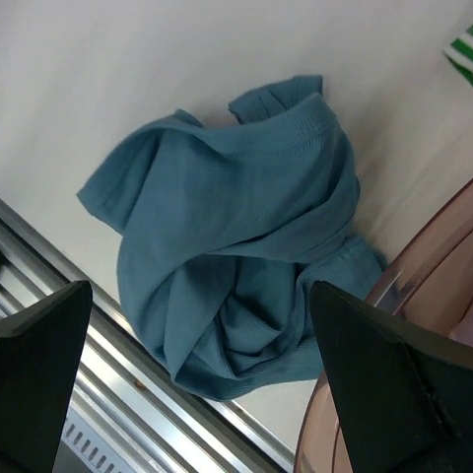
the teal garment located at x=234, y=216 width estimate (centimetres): 17
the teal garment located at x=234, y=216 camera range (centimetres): 23
